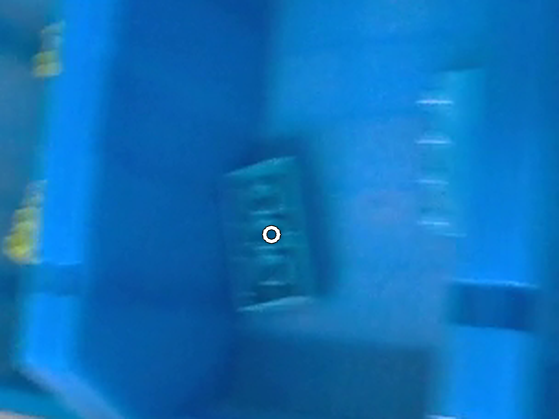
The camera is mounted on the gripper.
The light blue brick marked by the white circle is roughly 0.035 m across.
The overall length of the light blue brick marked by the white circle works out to 0.064 m.
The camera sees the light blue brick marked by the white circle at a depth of 0.317 m.
